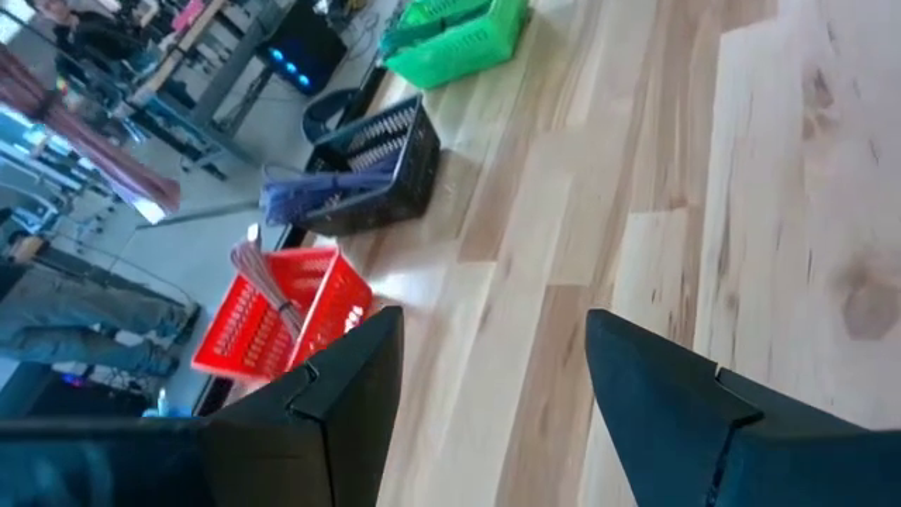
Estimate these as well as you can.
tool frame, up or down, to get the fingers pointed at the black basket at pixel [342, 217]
down
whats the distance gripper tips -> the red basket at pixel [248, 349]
approx. 38.0 centimeters
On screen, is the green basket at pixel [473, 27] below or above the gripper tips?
above
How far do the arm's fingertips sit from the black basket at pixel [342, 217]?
approx. 33.4 centimeters
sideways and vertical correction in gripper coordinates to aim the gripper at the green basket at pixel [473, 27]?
0.7 centimeters to the right, 11.3 centimeters up
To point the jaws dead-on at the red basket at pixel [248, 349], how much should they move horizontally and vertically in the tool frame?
20.3 centimeters to the left, 17.0 centimeters down
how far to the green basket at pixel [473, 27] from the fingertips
approx. 39.2 centimeters
